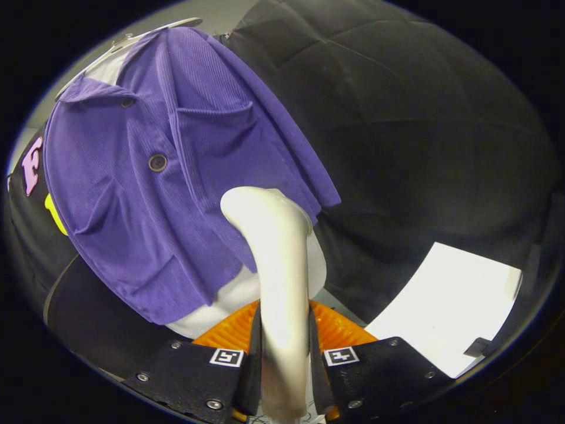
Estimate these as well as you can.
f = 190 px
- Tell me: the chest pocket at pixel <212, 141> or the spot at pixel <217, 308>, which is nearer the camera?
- the chest pocket at pixel <212, 141>
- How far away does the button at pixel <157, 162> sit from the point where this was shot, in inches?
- 6.1 inches
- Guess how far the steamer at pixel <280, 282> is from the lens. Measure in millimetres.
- 112 millimetres
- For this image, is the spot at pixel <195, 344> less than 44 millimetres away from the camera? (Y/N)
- N
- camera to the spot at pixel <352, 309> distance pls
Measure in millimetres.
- 942 millimetres
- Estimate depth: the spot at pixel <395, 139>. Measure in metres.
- 0.459 metres
